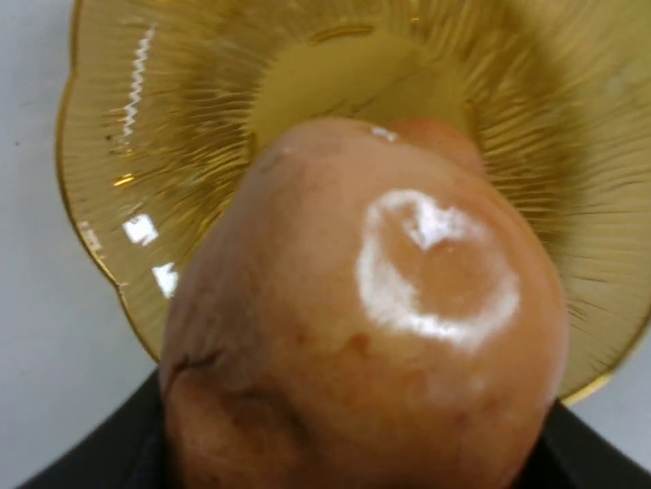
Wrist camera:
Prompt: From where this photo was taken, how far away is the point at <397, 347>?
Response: around 0.069 metres

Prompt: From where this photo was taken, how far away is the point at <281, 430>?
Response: around 0.072 metres

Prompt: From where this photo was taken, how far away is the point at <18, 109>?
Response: around 0.303 metres

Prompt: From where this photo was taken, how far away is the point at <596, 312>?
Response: around 0.238 metres

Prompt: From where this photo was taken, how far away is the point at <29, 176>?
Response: around 0.306 metres

